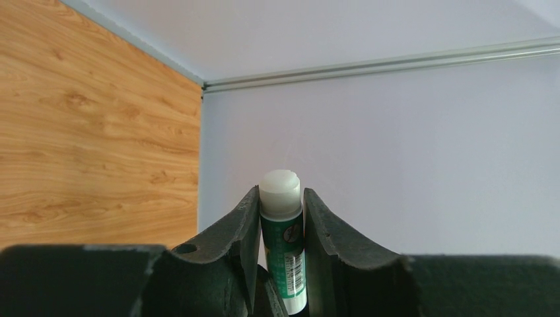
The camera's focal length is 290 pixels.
the glue stick depth estimate - 0.12 metres
